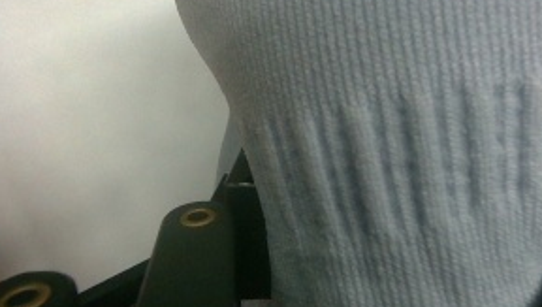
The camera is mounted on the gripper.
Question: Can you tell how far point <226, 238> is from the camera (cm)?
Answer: 7.4 centimetres

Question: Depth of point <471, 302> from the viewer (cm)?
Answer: 5.9 centimetres

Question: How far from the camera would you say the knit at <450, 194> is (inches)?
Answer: 2.2 inches

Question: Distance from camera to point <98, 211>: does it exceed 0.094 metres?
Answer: yep

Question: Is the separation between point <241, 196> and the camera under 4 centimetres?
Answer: nope

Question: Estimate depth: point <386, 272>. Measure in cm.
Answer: 6.0 centimetres

